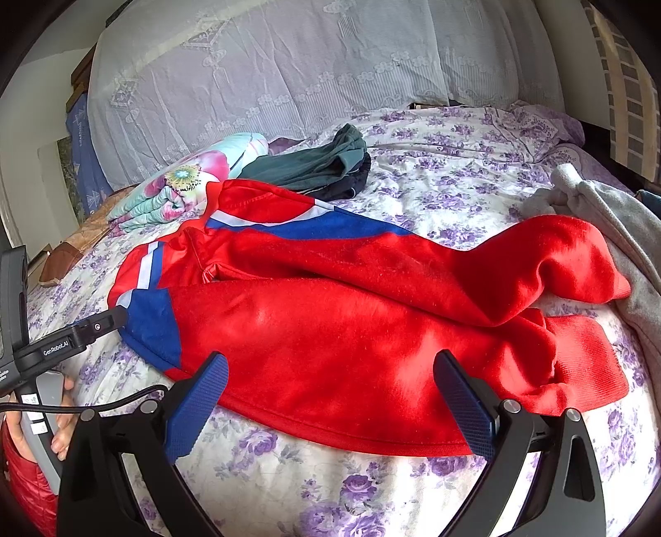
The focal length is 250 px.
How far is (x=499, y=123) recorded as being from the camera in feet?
1.57

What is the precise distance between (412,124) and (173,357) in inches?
26.61

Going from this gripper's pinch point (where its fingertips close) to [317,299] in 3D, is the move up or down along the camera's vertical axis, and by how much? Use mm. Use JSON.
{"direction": "up", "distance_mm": 24}

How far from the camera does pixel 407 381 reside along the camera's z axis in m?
0.13

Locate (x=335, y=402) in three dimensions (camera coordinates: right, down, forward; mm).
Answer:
(2, 65, 128)

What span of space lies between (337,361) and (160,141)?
1117 millimetres

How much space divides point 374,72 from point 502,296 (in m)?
0.71

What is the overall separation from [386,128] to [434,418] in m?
0.65

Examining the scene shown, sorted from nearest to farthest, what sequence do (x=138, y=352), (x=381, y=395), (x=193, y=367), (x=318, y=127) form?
(x=381, y=395) < (x=193, y=367) < (x=138, y=352) < (x=318, y=127)

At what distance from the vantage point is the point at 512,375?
0.12 metres

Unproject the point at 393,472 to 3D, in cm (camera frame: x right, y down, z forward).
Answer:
(2.9, 9.2, 9.5)

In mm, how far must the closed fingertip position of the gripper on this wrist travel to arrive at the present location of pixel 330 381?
23

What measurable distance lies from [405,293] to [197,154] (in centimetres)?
69.6

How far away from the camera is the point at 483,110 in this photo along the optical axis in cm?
49.4

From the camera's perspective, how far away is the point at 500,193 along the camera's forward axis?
1.022 feet

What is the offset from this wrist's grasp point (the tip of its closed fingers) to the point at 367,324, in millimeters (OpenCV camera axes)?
(22, -8, 39)

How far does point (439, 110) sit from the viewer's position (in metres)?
0.52

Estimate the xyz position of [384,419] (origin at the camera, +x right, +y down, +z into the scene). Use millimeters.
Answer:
(27, 71, 116)

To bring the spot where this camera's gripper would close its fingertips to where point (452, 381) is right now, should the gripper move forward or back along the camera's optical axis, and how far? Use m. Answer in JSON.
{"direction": "back", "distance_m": 0.040}

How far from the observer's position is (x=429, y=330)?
0.16m

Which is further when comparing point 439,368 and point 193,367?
point 193,367

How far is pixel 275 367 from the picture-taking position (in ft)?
0.50

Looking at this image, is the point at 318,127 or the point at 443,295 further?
the point at 318,127

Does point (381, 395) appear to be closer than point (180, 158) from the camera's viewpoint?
Yes

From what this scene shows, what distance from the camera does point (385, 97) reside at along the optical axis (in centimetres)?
56.6

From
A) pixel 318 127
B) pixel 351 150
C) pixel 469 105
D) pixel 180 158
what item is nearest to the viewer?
pixel 351 150

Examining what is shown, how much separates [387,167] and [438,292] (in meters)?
0.42
